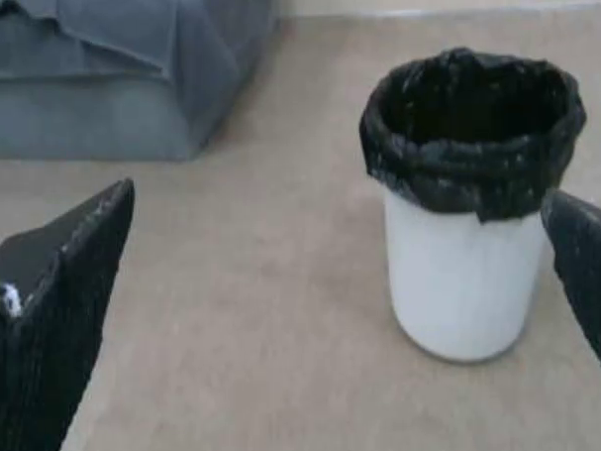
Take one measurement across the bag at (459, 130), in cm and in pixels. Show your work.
True size ~ 24.0 cm
Edge pixels: (364, 111), (572, 153)
Apparent size = sqrt((572 - 364)**2 + (153 - 111)**2) = 212 px
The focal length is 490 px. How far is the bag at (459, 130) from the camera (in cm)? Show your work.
Distance = focal length * true size / apparent size = 490 * 24.0 / 212 = 55.5 cm
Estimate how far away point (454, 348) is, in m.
0.65
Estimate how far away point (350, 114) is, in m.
1.20
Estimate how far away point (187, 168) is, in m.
1.12
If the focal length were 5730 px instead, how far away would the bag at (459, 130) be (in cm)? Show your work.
Distance = focal length * true size / apparent size = 5730 * 24.0 / 212 = 648.7 cm
